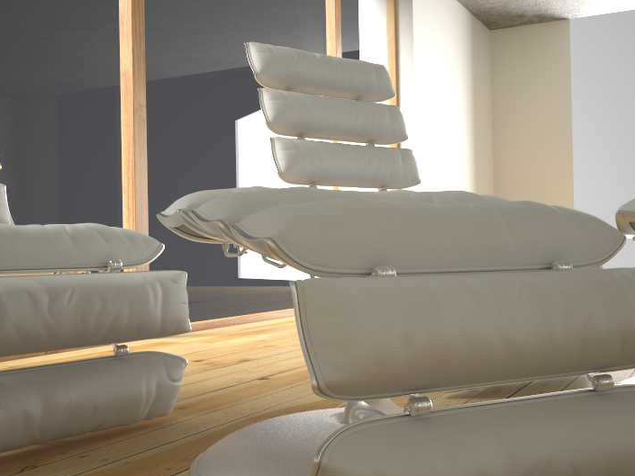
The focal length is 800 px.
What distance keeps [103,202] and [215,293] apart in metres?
0.84

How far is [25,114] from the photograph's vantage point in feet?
9.09

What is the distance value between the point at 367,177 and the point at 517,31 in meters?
5.65

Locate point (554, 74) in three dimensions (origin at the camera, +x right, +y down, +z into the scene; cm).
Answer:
(219, -151, 736)

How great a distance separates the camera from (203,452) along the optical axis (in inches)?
51.4

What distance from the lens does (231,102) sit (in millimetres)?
3906

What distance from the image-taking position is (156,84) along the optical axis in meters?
3.40

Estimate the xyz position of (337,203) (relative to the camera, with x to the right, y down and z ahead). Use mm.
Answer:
(24, -41, 967)

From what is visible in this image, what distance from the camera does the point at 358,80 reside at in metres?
2.57

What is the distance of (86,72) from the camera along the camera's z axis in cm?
303

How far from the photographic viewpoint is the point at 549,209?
1.11 meters

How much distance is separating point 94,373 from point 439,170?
5029 mm

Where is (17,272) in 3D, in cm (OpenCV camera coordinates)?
(-51, 6, 136)

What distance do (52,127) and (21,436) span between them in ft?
5.94

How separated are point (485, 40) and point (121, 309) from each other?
6692 mm

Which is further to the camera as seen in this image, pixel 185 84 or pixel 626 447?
pixel 185 84

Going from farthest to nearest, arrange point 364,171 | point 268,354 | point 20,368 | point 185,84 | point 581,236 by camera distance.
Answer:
point 185,84 → point 268,354 → point 364,171 → point 20,368 → point 581,236

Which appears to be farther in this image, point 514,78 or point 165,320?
point 514,78

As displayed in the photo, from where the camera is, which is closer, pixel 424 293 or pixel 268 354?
pixel 424 293

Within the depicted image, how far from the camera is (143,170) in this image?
3.28m

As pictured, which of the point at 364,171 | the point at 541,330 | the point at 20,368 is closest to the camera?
the point at 541,330

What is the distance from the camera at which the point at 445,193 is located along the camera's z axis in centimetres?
124

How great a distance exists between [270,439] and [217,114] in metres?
2.79
